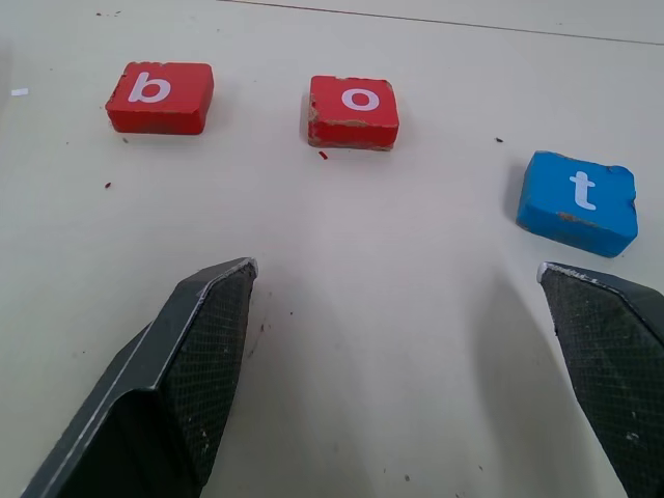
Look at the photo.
Now determine: the point at (493, 230) or the point at (615, 339), which is farther from the camera?
The point at (493, 230)
In terms of distance to the camera, which is greater: the point at (158, 353) or the point at (263, 354)?
The point at (263, 354)
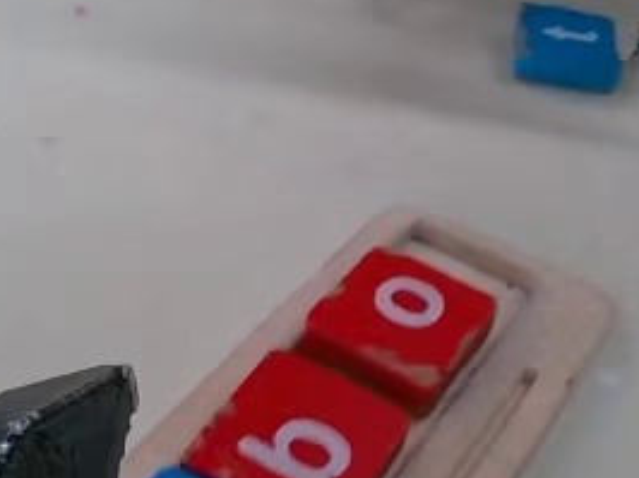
Now determine: the point at (613, 378) or the point at (373, 116), which is farther from the camera?
The point at (373, 116)
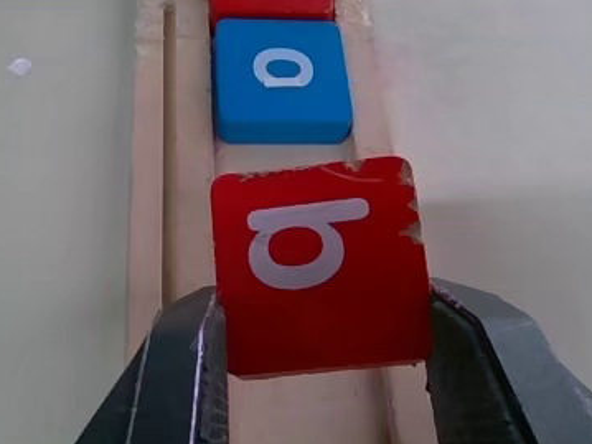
Now determine: the point at (84, 188) or the point at (254, 217), which is farther from the camera?
The point at (84, 188)
